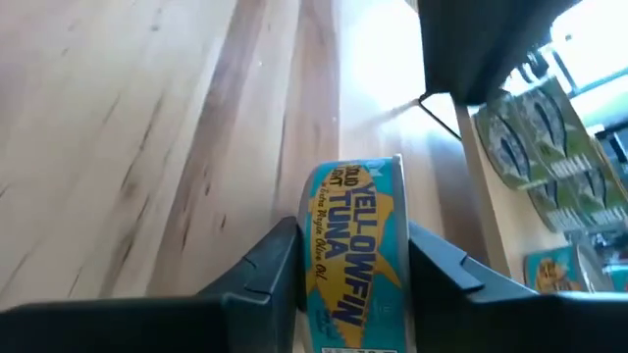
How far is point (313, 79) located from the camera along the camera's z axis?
0.218 meters

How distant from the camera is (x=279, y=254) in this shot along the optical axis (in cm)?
7.7

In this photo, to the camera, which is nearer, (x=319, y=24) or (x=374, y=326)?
(x=374, y=326)

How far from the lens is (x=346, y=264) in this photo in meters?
0.087

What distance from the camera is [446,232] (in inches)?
10.47

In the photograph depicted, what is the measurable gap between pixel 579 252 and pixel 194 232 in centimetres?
25.8

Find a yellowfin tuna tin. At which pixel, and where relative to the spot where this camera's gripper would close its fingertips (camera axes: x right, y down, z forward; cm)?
[354,256], offset (-0.1, 0.3, -2.2)

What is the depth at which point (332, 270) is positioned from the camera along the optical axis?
8.8 cm

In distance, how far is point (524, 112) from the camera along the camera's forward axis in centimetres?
25.0

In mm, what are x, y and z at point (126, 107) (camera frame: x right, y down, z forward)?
(-77, -27, 124)

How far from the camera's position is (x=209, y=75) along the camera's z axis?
15.9 centimetres

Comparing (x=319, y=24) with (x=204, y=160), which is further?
(x=319, y=24)

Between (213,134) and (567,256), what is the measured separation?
0.776 feet

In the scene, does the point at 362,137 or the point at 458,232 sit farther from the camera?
the point at 458,232

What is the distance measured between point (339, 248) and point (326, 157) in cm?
11.2

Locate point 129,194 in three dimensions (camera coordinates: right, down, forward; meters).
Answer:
(-0.069, 0.006, 0.114)

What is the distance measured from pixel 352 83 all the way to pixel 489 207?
0.461 ft

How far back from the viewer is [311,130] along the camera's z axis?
0.197 metres
